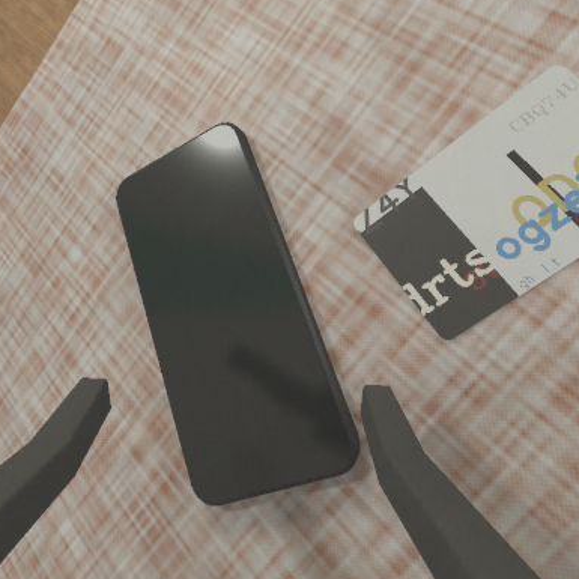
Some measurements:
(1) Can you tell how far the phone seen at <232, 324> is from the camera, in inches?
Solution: It's 6.4 in away.
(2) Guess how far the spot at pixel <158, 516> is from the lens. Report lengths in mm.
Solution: Depth: 182 mm.
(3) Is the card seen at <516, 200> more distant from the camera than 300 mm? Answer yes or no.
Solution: No
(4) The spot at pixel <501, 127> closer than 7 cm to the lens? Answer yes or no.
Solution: No
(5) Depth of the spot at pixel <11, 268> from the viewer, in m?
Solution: The camera is 0.217 m from the spot at pixel <11, 268>.
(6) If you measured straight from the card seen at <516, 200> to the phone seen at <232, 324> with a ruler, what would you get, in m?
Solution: Estimated: 0.110 m.
